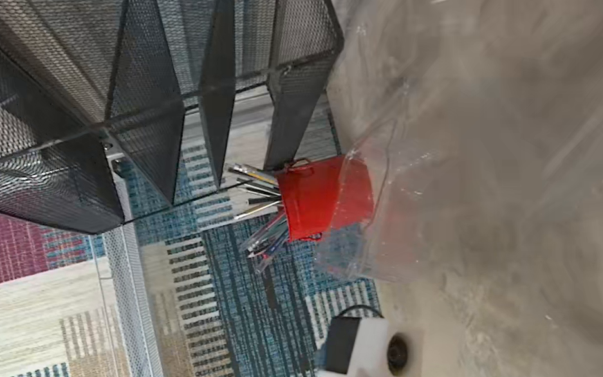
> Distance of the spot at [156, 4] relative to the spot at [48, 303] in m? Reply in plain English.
Roughly 0.499 metres.
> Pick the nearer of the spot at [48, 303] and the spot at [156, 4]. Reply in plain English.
The spot at [156, 4], it seems.
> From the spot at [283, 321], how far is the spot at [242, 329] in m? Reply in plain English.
Around 0.067 metres.
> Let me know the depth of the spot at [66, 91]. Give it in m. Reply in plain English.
Roughly 0.522 metres from the viewpoint.
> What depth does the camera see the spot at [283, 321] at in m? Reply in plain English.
About 0.690 metres from the camera.
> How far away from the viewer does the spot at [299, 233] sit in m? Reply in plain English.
Maybe 0.565 metres.
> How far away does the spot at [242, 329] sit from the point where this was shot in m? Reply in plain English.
Roughly 0.680 metres.
